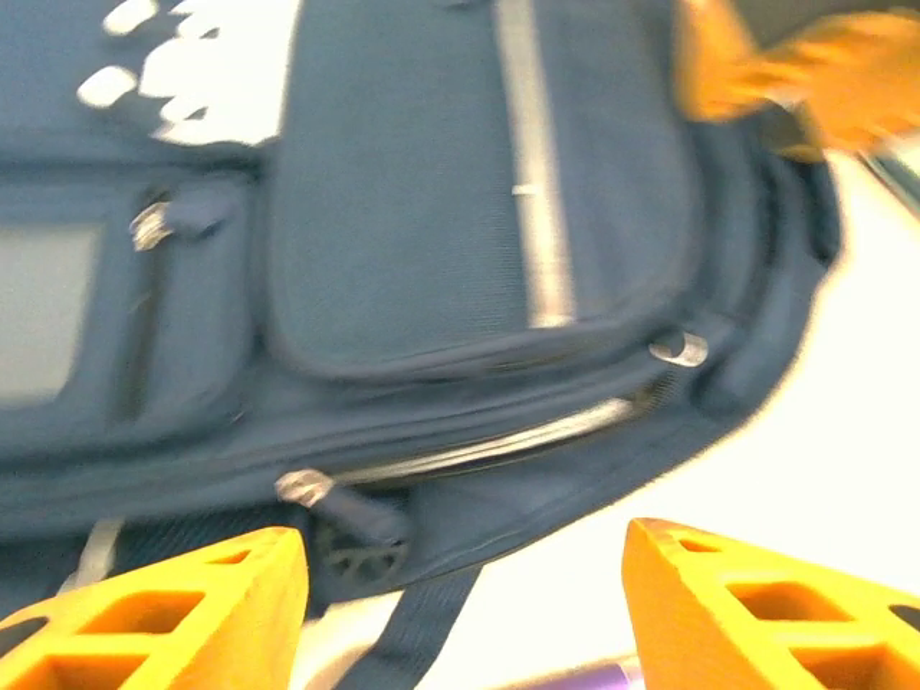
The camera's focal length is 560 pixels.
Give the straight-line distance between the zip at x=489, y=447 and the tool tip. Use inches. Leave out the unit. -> 3.9
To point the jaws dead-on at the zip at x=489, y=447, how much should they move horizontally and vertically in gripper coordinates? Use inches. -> 0.4 right, 1.8 down
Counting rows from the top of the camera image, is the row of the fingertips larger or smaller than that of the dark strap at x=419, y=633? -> Smaller.
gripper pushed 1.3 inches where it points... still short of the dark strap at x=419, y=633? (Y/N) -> Y.
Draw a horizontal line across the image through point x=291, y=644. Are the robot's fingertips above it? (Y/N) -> Y.
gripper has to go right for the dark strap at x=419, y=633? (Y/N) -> N.
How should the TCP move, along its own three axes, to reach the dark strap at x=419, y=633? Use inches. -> 0.6 left, 5.0 down, 3.0 forward
